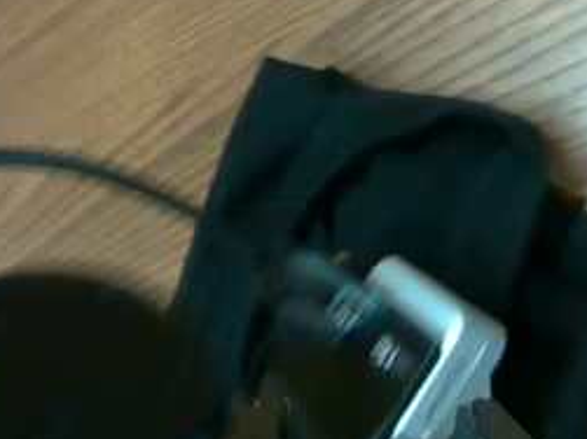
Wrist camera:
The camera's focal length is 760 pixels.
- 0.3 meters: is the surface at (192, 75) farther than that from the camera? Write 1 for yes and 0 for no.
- 1
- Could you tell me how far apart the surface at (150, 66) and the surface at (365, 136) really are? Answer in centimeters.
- 19.9 centimeters
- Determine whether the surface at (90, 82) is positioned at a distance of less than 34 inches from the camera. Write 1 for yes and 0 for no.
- 1
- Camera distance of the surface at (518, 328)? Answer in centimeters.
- 30.0 centimeters
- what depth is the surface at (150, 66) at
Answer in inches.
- 18.1 inches
